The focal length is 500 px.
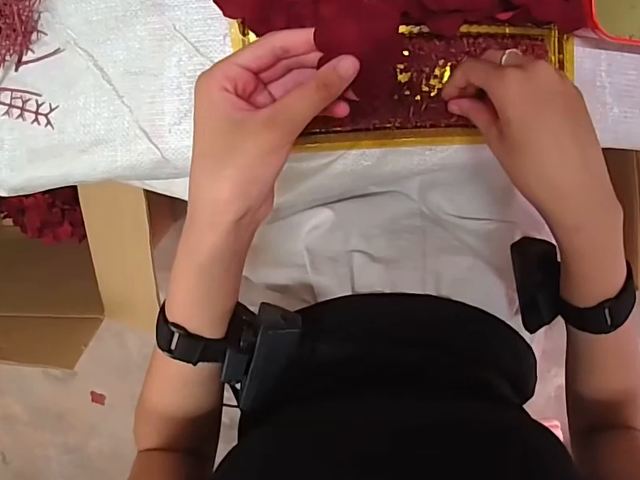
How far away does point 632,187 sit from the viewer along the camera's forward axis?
679 mm

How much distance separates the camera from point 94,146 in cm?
37.1

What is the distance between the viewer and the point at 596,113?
353 millimetres

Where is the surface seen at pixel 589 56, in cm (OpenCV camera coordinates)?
(21.6, -15.0, 34.0)

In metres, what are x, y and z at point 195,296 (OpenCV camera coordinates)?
(-0.073, 0.032, 0.286)

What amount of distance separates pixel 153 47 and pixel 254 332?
22.9 cm

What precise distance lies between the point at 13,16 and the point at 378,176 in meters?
0.33

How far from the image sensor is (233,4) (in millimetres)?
287

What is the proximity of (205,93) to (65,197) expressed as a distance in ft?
2.59

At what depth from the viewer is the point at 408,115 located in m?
0.35

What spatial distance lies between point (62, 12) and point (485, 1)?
31.6cm

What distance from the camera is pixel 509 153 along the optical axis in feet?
0.93

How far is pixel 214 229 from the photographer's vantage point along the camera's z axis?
0.854 ft

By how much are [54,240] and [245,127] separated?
845mm

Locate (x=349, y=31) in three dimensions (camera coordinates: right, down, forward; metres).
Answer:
(0.017, -0.113, 0.254)

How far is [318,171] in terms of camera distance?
15.20 inches

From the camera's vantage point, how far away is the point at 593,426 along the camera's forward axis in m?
0.33
